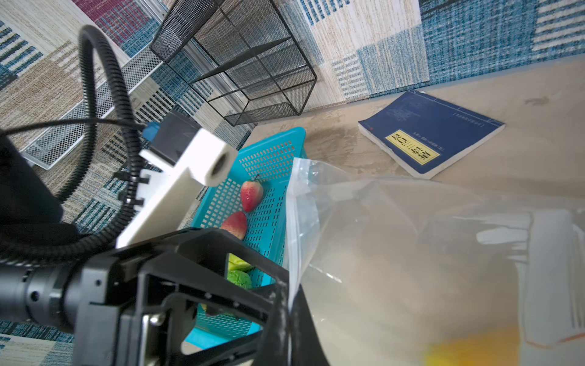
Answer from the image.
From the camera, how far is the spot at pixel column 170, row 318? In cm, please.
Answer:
10.4 cm
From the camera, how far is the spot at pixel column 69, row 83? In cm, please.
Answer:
52.1 cm
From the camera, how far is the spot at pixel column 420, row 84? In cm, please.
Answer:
45.3 cm
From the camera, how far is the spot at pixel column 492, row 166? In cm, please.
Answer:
27.5 cm
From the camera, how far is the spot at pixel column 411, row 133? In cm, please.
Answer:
36.1 cm
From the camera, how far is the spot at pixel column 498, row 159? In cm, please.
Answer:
27.5 cm
